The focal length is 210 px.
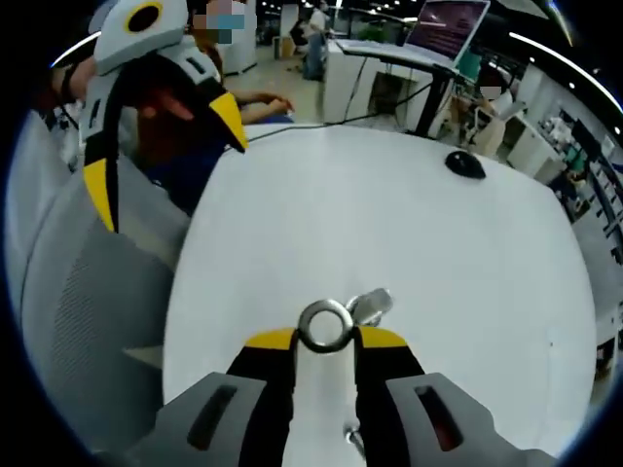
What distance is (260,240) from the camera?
0.230 meters

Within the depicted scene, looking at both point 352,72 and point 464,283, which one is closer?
point 464,283

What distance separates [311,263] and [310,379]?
0.394ft

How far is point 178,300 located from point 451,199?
0.409m

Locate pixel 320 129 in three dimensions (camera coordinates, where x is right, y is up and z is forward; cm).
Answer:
(0.4, 20.8, 36.0)

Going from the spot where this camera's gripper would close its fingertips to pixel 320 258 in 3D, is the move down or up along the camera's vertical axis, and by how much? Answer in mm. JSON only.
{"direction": "up", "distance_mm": 40}

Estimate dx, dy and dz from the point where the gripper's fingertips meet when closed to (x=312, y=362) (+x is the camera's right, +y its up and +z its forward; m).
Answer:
(-0.009, -0.053, 0.040)

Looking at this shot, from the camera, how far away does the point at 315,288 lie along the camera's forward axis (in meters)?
0.204

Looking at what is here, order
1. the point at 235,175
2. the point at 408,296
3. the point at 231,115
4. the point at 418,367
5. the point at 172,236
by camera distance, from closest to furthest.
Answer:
the point at 418,367, the point at 231,115, the point at 408,296, the point at 172,236, the point at 235,175

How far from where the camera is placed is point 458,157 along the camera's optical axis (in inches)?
12.33

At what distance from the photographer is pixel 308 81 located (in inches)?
110.44

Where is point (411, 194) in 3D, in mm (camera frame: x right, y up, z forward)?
(139, 65, 283)

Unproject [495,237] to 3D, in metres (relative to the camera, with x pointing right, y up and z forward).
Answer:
(0.298, 0.000, 0.252)

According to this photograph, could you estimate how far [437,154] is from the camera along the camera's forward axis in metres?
0.356

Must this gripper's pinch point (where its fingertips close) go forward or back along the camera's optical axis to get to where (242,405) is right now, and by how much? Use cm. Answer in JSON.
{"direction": "back", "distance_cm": 8.3}

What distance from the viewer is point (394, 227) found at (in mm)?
249

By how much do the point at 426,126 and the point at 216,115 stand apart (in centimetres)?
69.3

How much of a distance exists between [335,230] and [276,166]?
5.53 inches

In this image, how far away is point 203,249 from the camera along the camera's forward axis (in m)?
0.219

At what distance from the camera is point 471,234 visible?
0.251 m

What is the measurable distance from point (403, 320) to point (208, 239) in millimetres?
239

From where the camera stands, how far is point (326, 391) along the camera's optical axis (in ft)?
0.493

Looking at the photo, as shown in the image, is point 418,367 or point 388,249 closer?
point 418,367

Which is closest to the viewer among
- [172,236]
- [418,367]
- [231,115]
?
[418,367]

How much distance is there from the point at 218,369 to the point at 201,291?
0.280 ft

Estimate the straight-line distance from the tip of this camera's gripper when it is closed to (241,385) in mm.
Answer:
81

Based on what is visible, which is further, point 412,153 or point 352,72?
point 352,72
